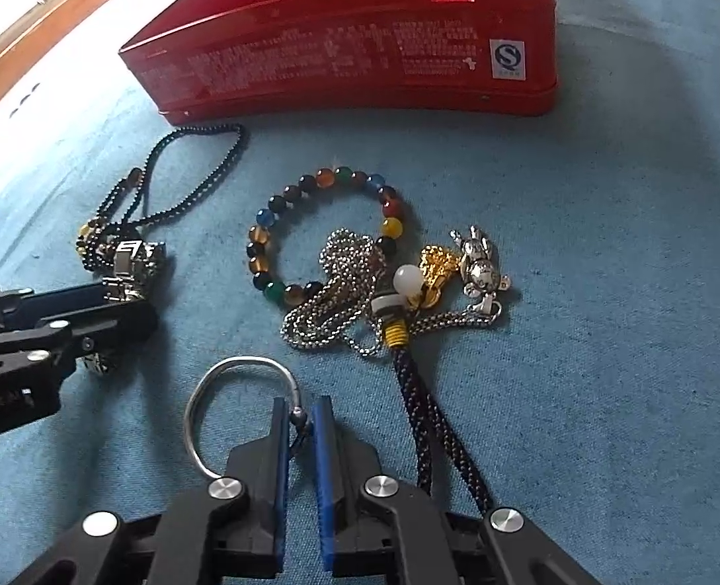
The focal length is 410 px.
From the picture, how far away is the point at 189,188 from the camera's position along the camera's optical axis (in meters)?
0.199

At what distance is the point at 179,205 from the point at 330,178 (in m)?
0.083

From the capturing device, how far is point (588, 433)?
0.104 meters

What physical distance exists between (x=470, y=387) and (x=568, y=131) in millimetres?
126

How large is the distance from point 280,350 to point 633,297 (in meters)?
0.128

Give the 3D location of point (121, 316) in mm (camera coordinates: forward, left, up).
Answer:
(143, 95, -9)

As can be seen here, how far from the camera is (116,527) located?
0.056m

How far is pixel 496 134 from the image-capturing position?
0.166m

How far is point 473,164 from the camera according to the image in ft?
0.528

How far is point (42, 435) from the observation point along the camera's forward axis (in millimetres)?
146

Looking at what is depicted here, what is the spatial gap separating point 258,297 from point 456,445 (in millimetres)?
91

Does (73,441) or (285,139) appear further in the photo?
(285,139)

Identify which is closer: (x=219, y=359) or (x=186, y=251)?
(x=219, y=359)

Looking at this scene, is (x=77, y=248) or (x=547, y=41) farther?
(x=77, y=248)

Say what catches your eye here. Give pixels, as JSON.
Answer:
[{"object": "chain", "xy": [334, 305]}, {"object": "bangle", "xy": [233, 417]}, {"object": "bracelet", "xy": [326, 238]}]

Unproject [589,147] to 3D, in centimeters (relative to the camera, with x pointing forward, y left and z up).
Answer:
(15.2, -10.4, 6.4)

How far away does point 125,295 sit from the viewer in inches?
6.21

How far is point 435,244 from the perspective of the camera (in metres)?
0.146
